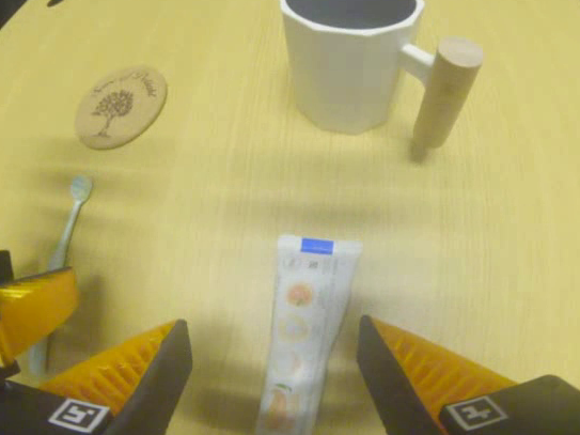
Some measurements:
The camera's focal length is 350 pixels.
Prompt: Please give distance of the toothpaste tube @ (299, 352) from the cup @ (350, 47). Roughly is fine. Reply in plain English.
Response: The distance from the toothpaste tube @ (299, 352) to the cup @ (350, 47) is 0.18 m.

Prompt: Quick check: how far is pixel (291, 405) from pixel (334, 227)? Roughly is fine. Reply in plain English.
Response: Pixel (334, 227) lies at a distance from pixel (291, 405) of about 0.13 m.

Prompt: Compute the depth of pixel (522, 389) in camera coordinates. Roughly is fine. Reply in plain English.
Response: The image puts pixel (522, 389) at a depth of 0.07 m.

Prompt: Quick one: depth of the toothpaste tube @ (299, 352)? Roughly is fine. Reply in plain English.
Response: Along the camera's viewing axis, the toothpaste tube @ (299, 352) is 0.18 m out.

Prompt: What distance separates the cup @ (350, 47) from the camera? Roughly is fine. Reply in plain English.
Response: The range from the camera to the cup @ (350, 47) is 0.15 m.

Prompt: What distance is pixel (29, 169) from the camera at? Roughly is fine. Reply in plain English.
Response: The camera sees pixel (29, 169) at a depth of 0.25 m.

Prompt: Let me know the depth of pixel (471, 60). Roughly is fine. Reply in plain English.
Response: The distance from the camera to pixel (471, 60) is 0.12 m.

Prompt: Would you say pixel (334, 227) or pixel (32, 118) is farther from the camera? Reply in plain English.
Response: Comparing pixel (334, 227) with pixel (32, 118), the object at greater depth is pixel (32, 118).

